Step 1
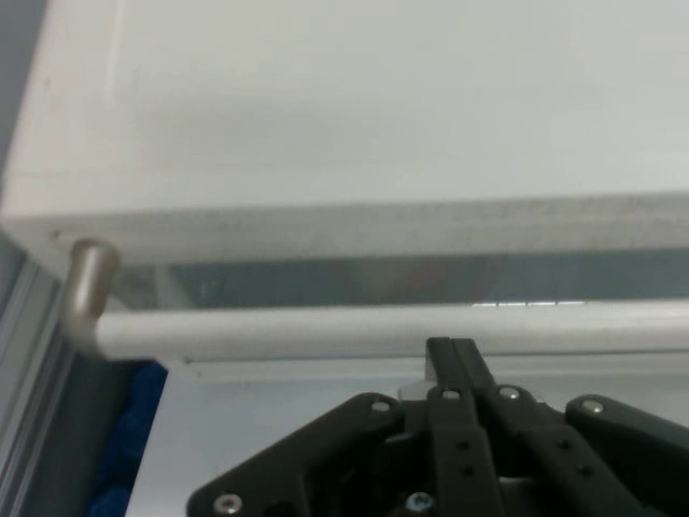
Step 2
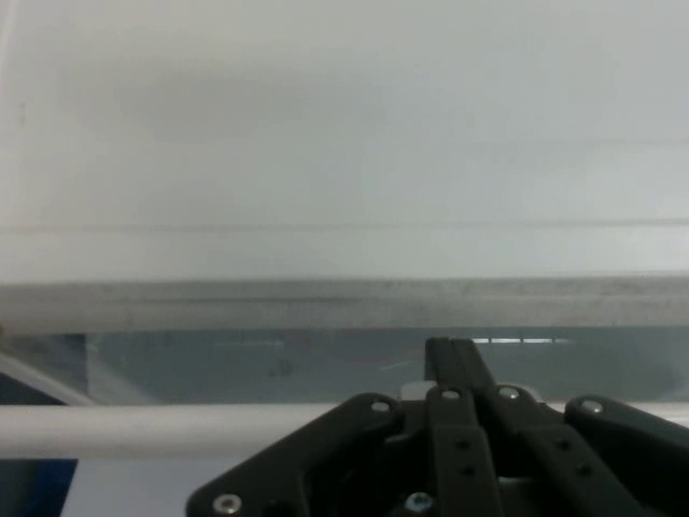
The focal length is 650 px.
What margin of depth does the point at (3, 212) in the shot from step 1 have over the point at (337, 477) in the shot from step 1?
approx. 0.176m
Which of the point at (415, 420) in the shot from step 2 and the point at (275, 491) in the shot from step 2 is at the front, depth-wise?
the point at (275, 491) in the shot from step 2
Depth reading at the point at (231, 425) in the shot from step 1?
approx. 0.559m
